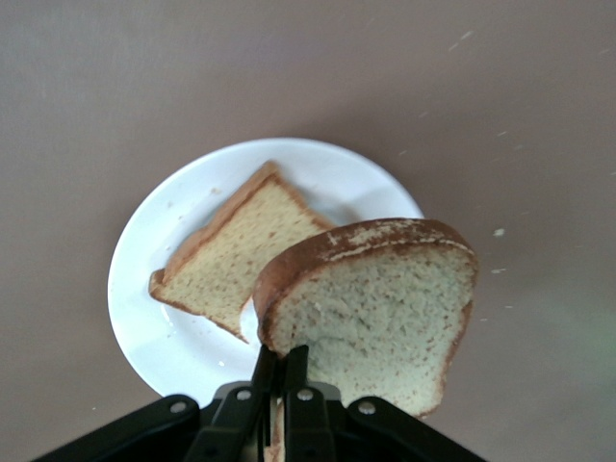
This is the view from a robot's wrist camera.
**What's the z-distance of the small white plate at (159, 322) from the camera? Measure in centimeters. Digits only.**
25.3

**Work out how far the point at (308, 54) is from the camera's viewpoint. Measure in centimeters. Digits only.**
23.9

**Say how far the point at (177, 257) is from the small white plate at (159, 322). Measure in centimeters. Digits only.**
5.2

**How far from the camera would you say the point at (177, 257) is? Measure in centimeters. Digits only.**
23.6

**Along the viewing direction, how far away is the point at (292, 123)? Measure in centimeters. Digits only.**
25.2

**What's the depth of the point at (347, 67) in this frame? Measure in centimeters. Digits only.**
24.5

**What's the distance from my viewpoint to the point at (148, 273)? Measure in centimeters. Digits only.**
23.9

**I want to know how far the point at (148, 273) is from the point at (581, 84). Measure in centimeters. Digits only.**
33.9

